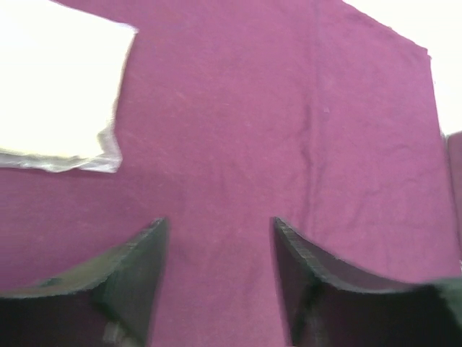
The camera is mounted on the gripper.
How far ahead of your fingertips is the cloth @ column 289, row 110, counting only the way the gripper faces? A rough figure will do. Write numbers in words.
Seventeen centimetres.

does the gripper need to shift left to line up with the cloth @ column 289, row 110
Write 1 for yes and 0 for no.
0

